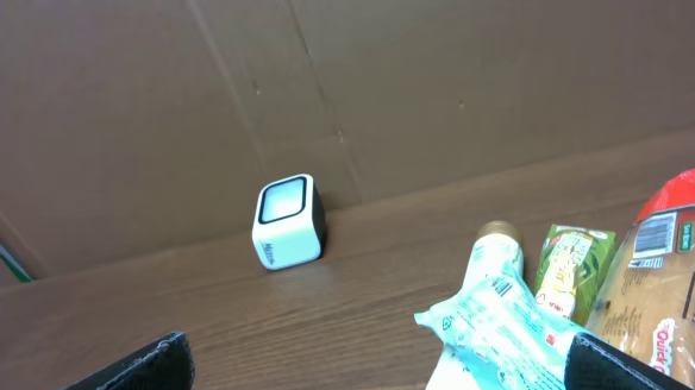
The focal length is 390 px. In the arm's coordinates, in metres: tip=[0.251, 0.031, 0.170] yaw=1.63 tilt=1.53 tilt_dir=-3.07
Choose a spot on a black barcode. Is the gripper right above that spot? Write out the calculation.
Black barcode: at (655, 239)
Spot straight below the gripper: below the image
Gap right in the image ≈ 0.177 m
Gap up in the image ≈ 0.185 m
Image right, in the arm's axes = (cos(yaw), sin(yaw)) = (cos(1.63), sin(1.63)) = (-0.059, 0.998)
Image up, in the arm's axes = (-sin(yaw), cos(yaw)) = (-0.998, -0.059)
Move = gap right * image right + gap up * image up = 0.177 * (-0.059, 0.998) + 0.185 * (-0.998, -0.059) = (-0.195, 0.166) m
Goal = tip + move = (0.251, 0.031) + (-0.195, 0.166) = (0.056, 0.197) m
Length of the move = sqrt((-0.195)^2 + 0.166^2) = 0.256 m
Lined up (within 0.02 m)? 0.256 >= 0.02, so no
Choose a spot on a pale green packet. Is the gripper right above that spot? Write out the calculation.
Pale green packet: at (508, 338)
Spot straight below the gripper: below the image
Gap right in the image ≈ 0.045 m
Gap up in the image ≈ 0.108 m
Image right, in the arm's axes = (cos(yaw), sin(yaw)) = (cos(1.63), sin(1.63)) = (-0.059, 0.998)
Image up, in the arm's axes = (-sin(yaw), cos(yaw)) = (-0.998, -0.059)
Move = gap right * image right + gap up * image up = 0.045 * (-0.059, 0.998) + 0.108 * (-0.998, -0.059) = (-0.110, 0.039) m
Goal = tip + move = (0.251, 0.031) + (-0.110, 0.039) = (0.141, 0.070) m
Length of the move = sqrt((-0.110)^2 + 0.039^2) = 0.117 m
Lined up (within 0.02 m)? 0.117 >= 0.02, so no
